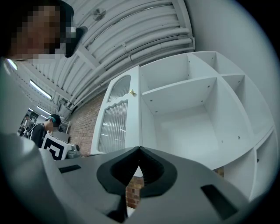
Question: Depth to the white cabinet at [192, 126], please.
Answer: Looks like 35.2 centimetres.

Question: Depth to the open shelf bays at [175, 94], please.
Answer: Looks like 31.0 centimetres.

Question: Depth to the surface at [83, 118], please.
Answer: Looks like 128.9 centimetres.

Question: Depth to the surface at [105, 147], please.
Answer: Looks like 26.5 centimetres.

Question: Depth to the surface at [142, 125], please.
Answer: Looks like 24.7 centimetres.

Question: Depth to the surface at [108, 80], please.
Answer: Looks like 118.7 centimetres.

